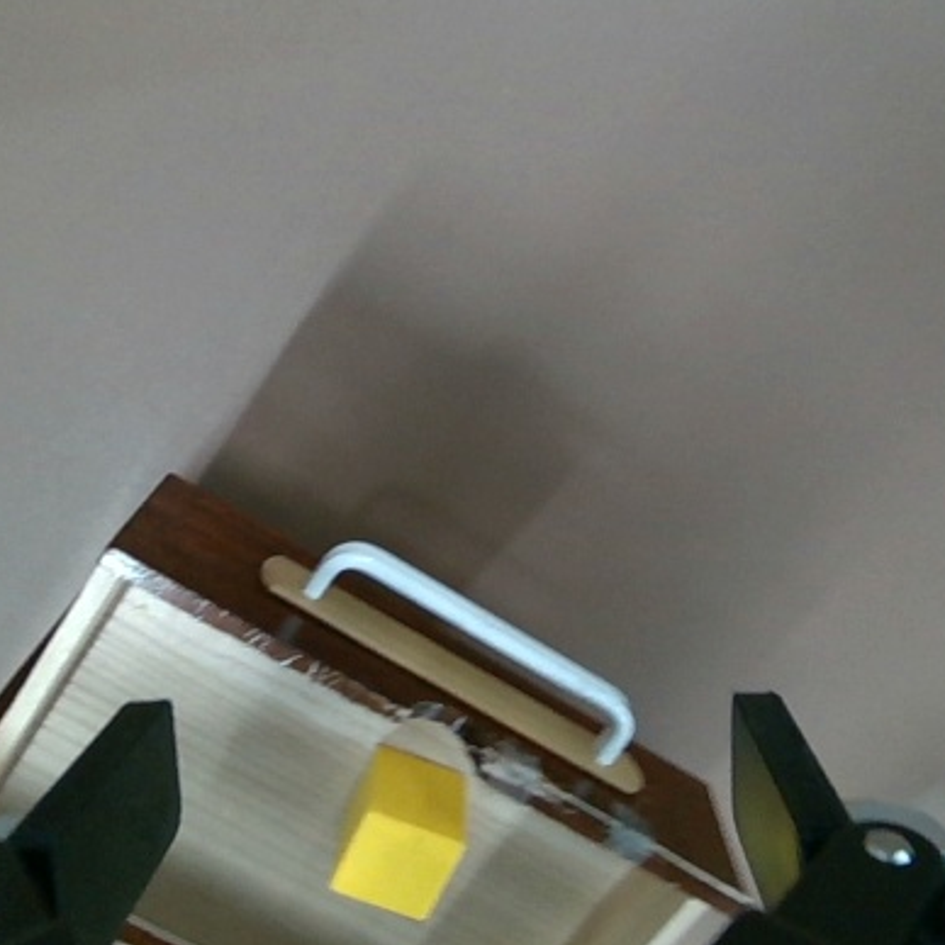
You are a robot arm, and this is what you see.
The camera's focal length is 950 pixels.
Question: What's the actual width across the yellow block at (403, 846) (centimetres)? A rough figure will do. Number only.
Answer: 5

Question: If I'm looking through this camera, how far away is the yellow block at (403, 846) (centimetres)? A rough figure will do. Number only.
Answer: 43

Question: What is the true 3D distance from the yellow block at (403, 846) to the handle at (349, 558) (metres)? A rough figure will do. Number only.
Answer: 0.14

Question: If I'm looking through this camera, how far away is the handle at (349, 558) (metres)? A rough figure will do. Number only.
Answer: 0.41

